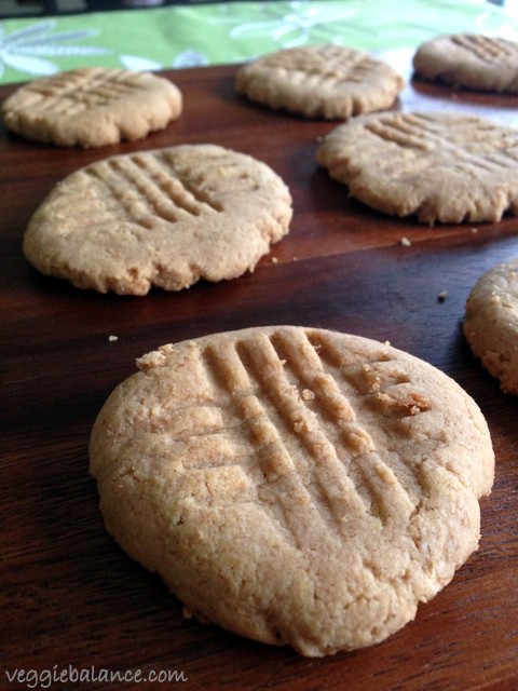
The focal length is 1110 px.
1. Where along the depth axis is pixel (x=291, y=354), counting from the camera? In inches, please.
7.7 in.
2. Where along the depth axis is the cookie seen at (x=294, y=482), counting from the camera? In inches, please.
6.7 in.
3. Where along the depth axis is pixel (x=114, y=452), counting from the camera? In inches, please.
7.0 in.
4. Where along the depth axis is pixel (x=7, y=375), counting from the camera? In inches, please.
8.2 in.
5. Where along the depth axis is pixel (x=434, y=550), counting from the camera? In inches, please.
6.5 in.
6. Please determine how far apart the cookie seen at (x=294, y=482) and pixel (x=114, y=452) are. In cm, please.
3.0 cm.
